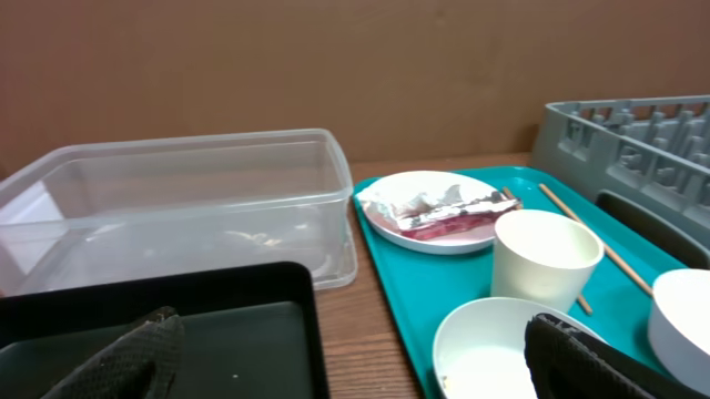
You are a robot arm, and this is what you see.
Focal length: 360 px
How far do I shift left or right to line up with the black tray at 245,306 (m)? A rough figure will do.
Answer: left: 0.10
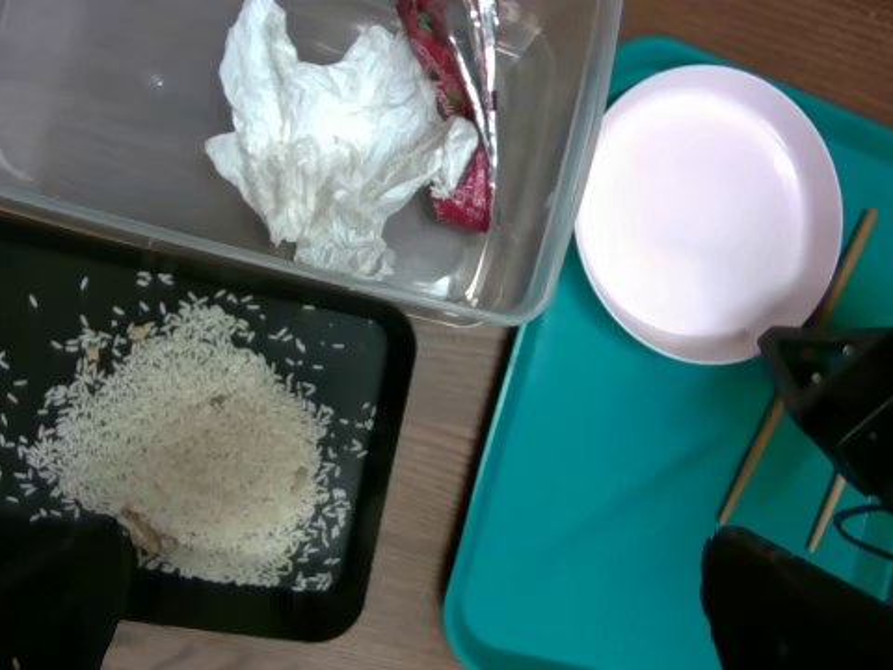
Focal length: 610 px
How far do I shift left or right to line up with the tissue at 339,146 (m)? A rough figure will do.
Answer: left: 0.04
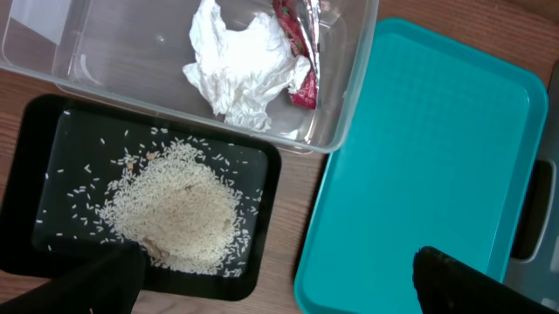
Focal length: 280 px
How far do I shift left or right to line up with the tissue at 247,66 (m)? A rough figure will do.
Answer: left: 0.04
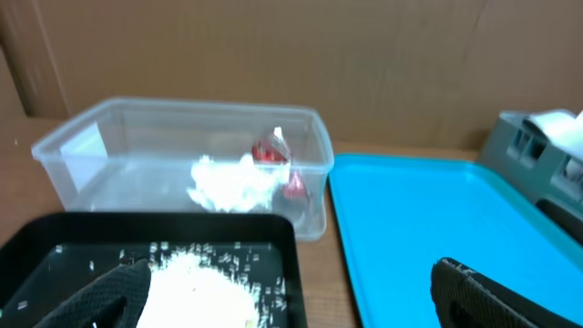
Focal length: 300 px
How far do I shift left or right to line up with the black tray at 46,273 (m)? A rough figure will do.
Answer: left: 0.24
